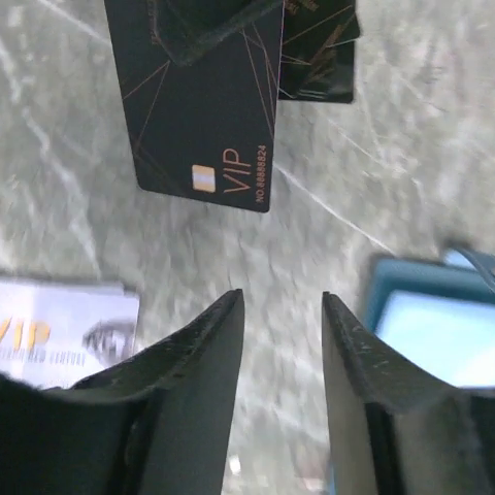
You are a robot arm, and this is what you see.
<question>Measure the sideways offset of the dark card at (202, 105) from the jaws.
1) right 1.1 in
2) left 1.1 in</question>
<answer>2)</answer>
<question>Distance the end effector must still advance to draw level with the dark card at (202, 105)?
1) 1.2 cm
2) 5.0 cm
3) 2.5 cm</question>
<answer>2)</answer>
